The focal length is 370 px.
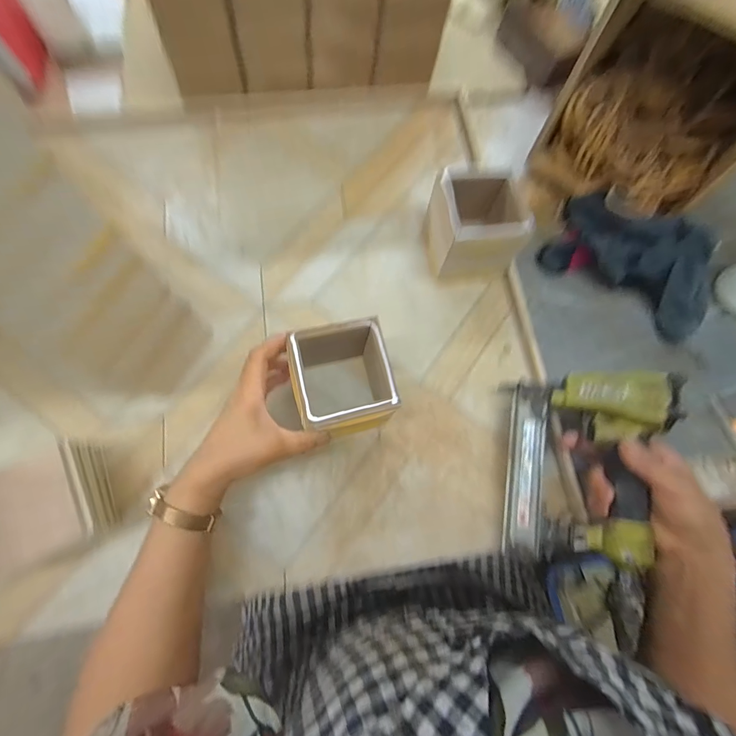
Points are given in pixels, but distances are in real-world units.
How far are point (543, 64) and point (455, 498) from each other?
634mm

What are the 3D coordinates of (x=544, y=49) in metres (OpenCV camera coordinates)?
(0.259, -0.469, 0.547)

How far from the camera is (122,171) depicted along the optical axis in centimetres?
48.4

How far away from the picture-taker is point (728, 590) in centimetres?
30.6

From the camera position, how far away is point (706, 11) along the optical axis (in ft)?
1.07

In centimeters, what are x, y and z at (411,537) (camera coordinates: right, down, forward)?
(4.4, 17.3, 37.9)

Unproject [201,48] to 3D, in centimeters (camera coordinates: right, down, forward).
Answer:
(-20.0, -38.2, 44.5)

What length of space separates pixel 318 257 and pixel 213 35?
0.914 ft

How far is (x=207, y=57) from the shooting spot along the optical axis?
17.90 inches

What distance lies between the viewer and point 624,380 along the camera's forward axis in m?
0.35

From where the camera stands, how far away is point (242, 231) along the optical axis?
0.47 m

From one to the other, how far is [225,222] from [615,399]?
0.49 meters

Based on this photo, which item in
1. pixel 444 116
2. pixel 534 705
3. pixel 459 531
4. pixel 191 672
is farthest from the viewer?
pixel 444 116

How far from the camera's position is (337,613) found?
0.41 m

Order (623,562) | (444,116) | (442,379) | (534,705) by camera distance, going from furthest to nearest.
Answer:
(444,116)
(442,379)
(623,562)
(534,705)

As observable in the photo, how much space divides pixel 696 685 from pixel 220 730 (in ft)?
1.26

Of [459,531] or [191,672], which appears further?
[459,531]

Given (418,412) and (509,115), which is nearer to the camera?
(418,412)

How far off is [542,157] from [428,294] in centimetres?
24.7

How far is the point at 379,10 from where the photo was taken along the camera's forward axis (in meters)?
0.44

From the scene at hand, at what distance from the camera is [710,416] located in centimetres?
41.9

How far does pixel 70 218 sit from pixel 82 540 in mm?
292
